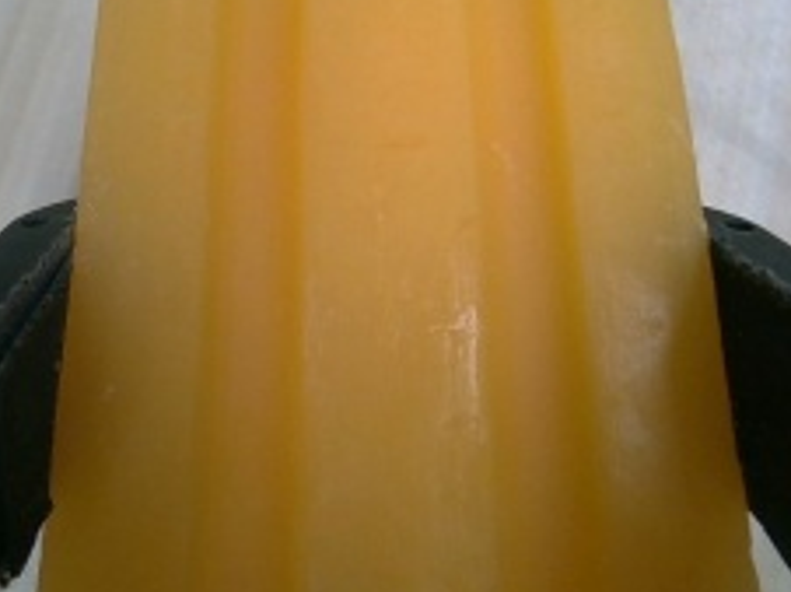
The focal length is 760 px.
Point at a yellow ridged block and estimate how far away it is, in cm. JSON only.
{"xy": [393, 422], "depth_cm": 7.4}
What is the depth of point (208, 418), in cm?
7.4
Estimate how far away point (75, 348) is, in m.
0.077
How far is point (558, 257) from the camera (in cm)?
7.8
